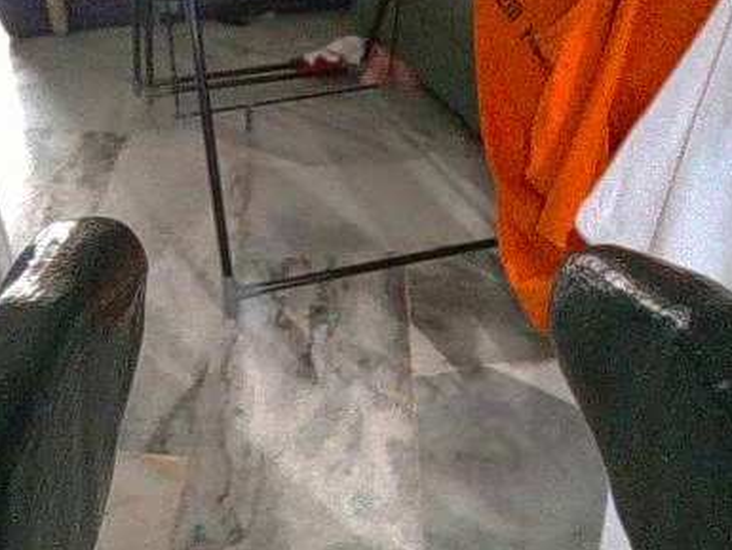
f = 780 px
Pixel (533, 463) or pixel (713, 349): which one is farther away from the camera? Tell me briefly. Pixel (533, 463), by depth.
How much farther from the camera is pixel (529, 389) than pixel (440, 495)? Round it. Answer in a sentence. Pixel (529, 389) is 6 inches farther back.
How far into the scene is pixel (725, 499), counting from the camera? Round it. Tell me briefly. Roughly 3 inches.
